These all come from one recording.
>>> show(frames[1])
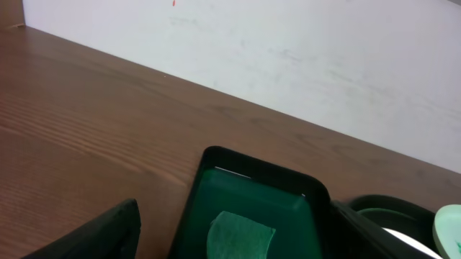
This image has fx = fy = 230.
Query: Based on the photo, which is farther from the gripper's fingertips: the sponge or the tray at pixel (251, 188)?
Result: the tray
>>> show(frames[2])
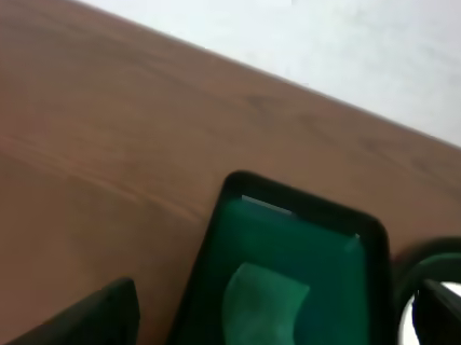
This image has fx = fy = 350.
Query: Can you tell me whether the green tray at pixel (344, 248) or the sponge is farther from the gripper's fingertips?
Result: the green tray
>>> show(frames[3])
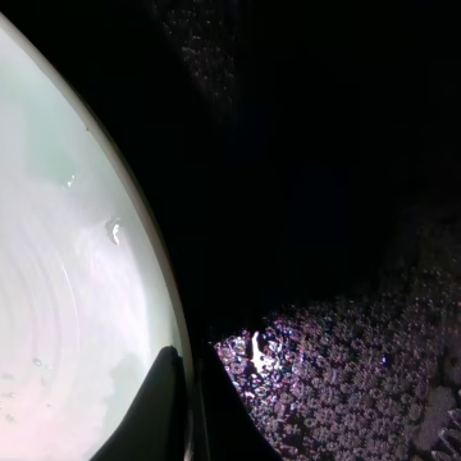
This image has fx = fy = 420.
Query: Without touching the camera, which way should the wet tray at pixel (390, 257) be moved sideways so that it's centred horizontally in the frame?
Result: left
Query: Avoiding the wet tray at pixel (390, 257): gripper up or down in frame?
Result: down
